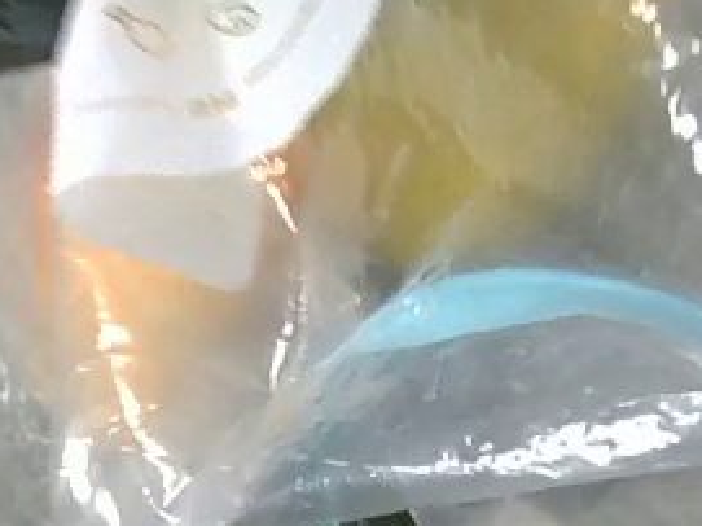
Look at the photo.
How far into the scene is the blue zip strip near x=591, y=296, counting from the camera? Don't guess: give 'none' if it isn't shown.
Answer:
9.8 inches.
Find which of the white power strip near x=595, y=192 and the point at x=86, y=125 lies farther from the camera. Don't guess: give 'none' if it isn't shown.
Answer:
none
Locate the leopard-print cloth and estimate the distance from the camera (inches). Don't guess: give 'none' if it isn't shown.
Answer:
none
